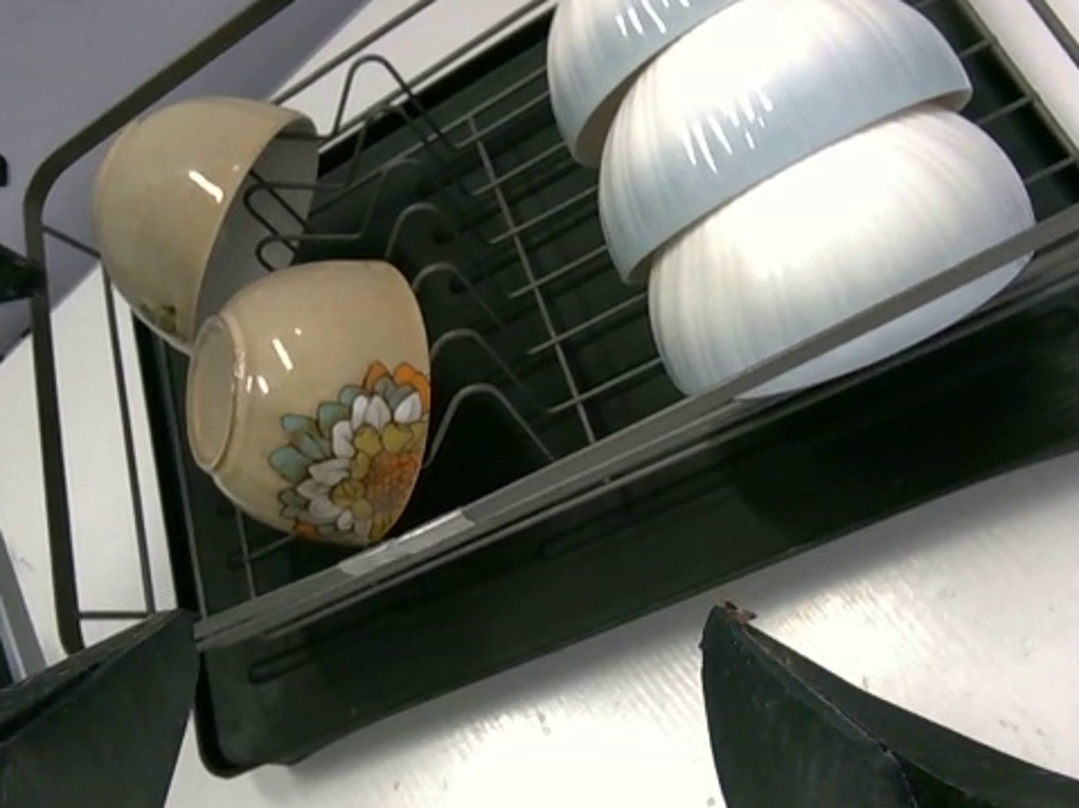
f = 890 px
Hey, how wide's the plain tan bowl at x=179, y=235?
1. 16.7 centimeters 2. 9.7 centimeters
2. 9.7 centimeters
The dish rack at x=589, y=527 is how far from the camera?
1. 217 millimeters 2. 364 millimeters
2. 364 millimeters
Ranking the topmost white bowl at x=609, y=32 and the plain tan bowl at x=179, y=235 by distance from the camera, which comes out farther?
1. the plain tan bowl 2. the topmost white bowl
1. the plain tan bowl
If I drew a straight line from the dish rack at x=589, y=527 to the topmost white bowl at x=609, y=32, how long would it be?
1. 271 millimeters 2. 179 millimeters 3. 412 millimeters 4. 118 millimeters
2. 179 millimeters
